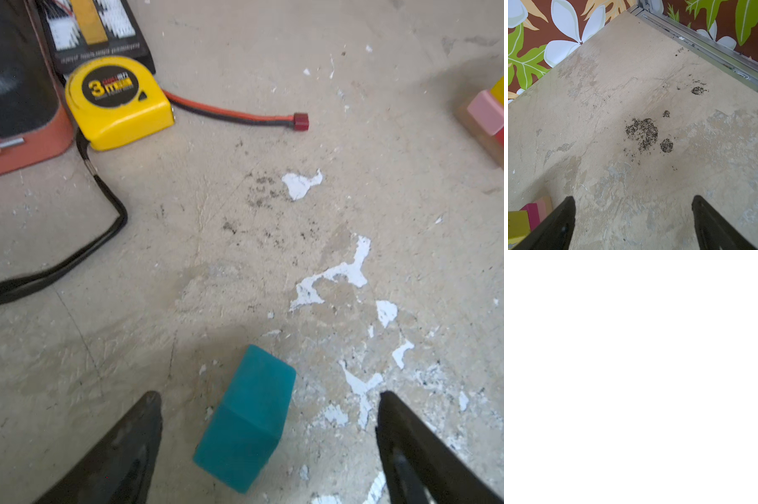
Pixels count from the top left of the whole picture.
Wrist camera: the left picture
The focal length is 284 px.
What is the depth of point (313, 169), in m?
0.209
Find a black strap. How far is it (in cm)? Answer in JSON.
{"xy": [51, 270], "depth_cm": 16.0}
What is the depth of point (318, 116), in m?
0.229
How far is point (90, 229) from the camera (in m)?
0.176
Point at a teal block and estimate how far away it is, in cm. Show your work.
Location: (245, 419)
Opposite edges: (218, 404), (281, 436)
Size in the image = √((281 − 218)² + (436 − 404)²) = 71 px
True size ≈ 2.9 cm
Distance from the camera = focal length × true size / size in the image = 284 × 2.9 / 71 = 11.6 cm
